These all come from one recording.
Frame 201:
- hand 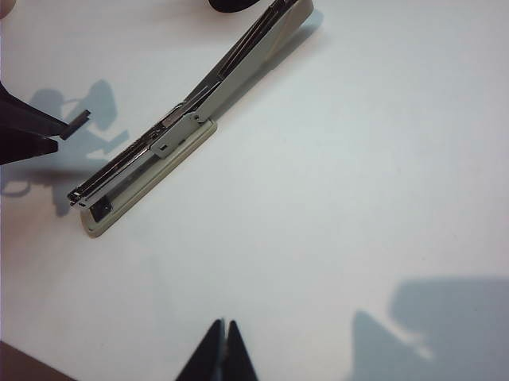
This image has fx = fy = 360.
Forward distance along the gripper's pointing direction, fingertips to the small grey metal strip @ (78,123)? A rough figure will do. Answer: Looks like 27 centimetres.
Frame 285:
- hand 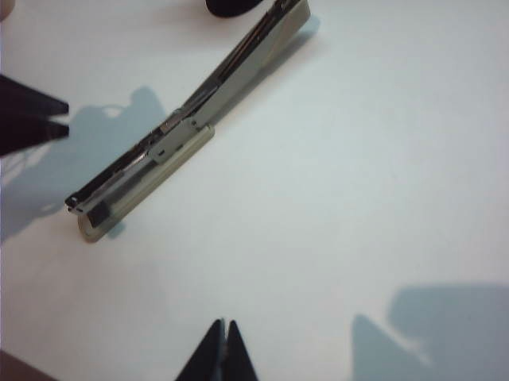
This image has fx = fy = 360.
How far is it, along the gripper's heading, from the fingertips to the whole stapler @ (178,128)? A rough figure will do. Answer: Around 24 centimetres to go.
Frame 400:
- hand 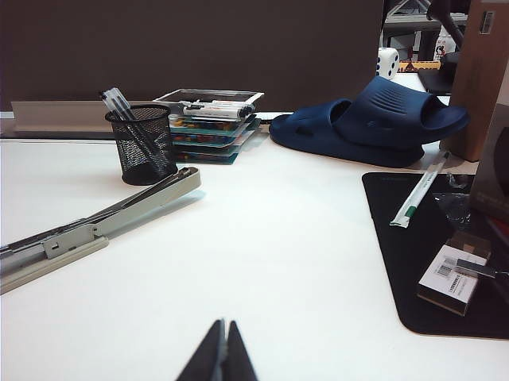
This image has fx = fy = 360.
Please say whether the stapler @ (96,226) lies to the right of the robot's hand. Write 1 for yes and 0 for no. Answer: 0
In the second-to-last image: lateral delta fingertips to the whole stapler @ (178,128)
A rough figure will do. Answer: Approximately 7 centimetres left.
